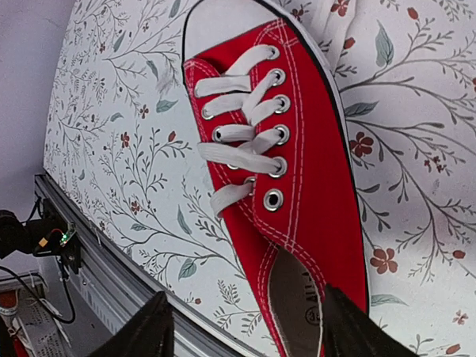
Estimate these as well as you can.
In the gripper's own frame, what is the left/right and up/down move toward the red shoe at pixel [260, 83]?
Right 0.3 inches and up 2.6 inches

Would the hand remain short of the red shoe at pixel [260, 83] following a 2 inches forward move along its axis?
Yes

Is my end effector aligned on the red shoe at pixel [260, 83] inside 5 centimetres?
No

